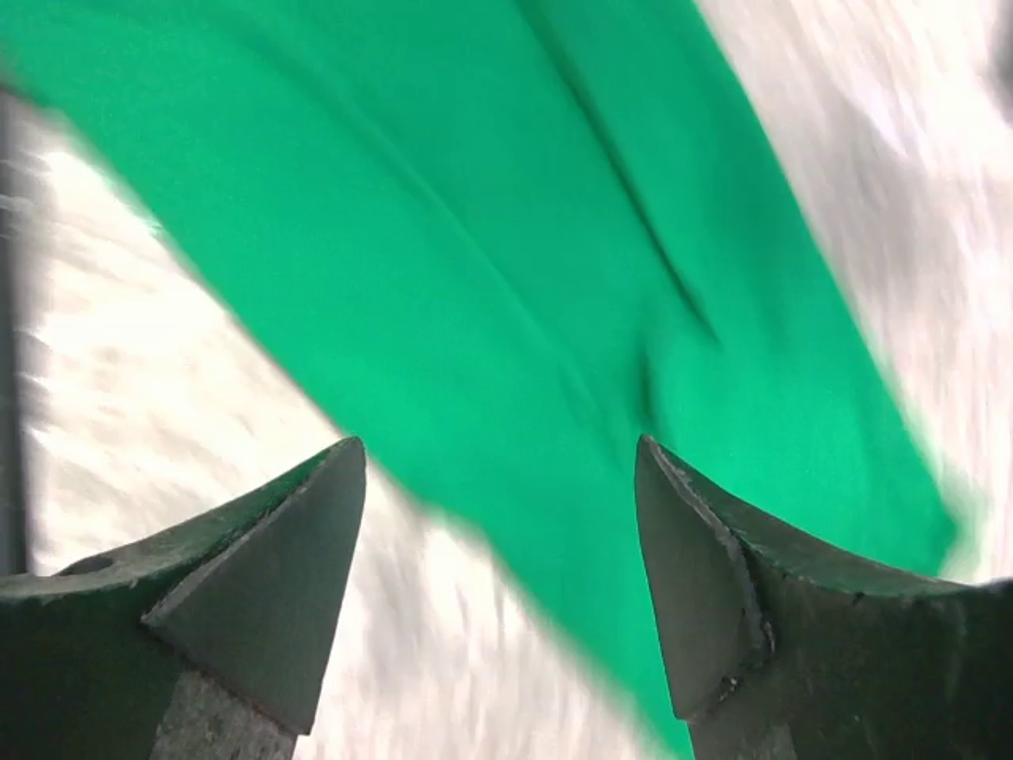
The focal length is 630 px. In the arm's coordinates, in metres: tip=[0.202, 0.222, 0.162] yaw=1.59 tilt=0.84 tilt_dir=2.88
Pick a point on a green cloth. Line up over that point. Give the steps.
Green cloth: at (504, 225)
Spot straight below the gripper: (415, 392)
Error right in the picture ≈ 0.045 m
Error up in the picture ≈ 0.080 m
Picture right, in the arm's axes = (cos(yaw), sin(yaw)) = (cos(1.59), sin(1.59)) = (-0.019, 1.000)
Picture up, in the arm's axes = (-sin(yaw), cos(yaw)) = (-1.000, -0.019)
Move = error right × picture right + error up × picture up = 0.045 × (-0.019, 1.000) + 0.080 × (-1.000, -0.019) = (-0.081, 0.043) m
Target = tip + move = (0.202, 0.222) + (-0.081, 0.043) = (0.121, 0.265) m
Length of the move = √((-0.081)² + 0.043²) = 0.092 m
Lined up to begin with (within 0.02 m)? 0.092 ≥ 0.02, so no
